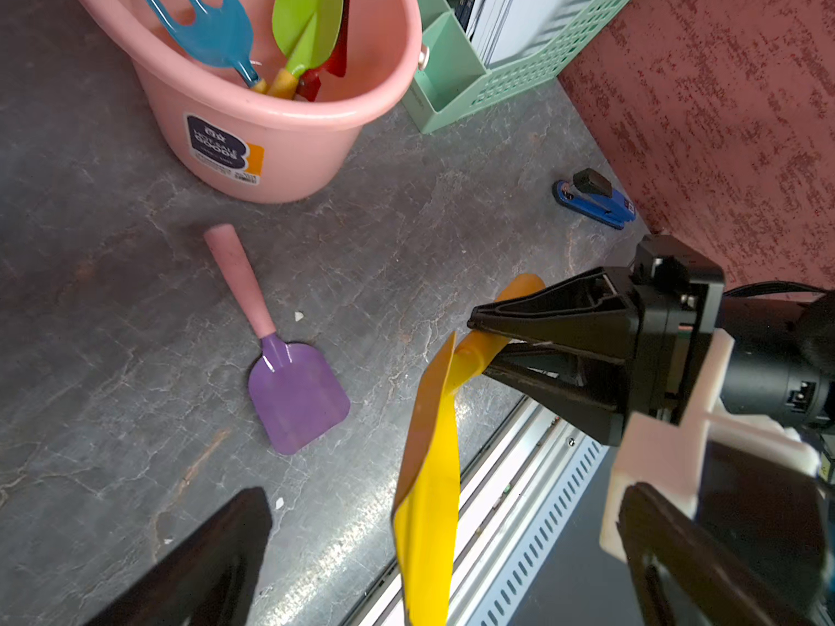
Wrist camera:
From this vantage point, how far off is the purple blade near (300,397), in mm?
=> about 349 mm
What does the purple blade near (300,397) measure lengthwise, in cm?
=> about 9.9 cm
